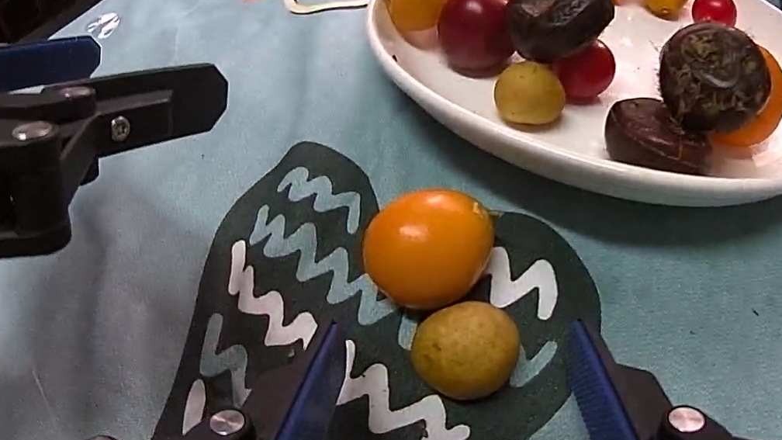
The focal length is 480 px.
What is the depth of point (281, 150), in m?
0.193
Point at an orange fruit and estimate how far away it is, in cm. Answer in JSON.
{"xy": [428, 244], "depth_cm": 12.9}
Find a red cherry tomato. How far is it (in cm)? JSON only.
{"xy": [588, 70], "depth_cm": 18.8}
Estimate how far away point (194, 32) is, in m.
0.277
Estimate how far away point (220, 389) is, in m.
0.126
